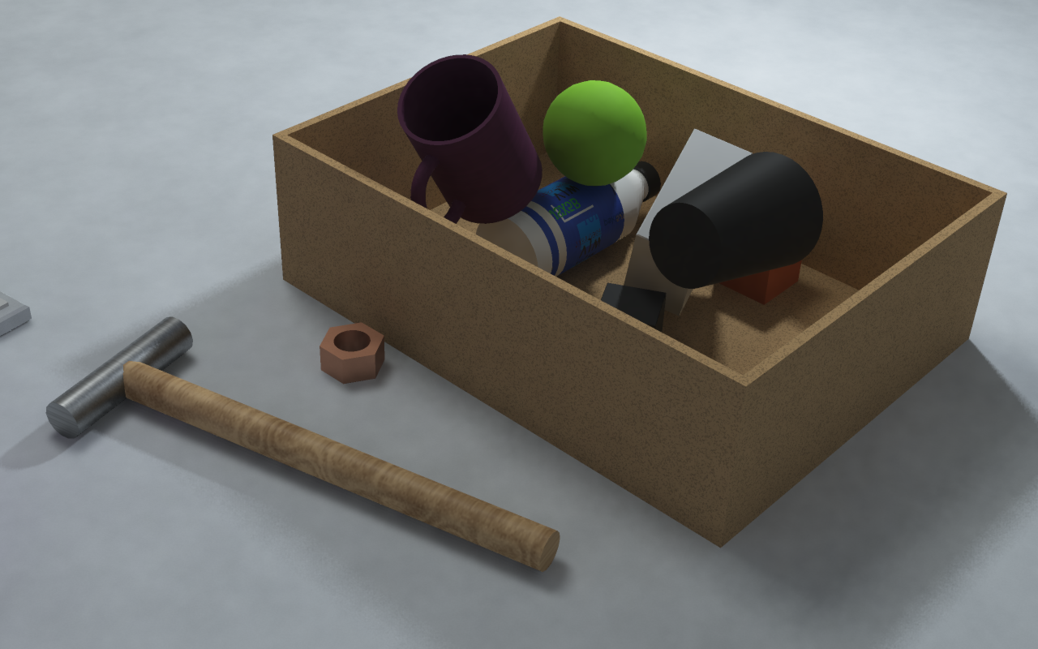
Q: What's the camera's distance to pixel (564, 8)? Report lengths in inches. Reply in plain English.
A: Maybe 58.7in.
Q: What distance is the cup @ (739, 223) from the camera at? Report lengths in inches. Reply in plain English.
A: The camera is 34.0in from the cup @ (739, 223).
Q: How far would I have to move to get from the mug @ (478, 159) to the nut @ (352, 353) in a straight line? Report lengths in inches. Reply in plain English.
A: Roughly 6.1in in a straight line.
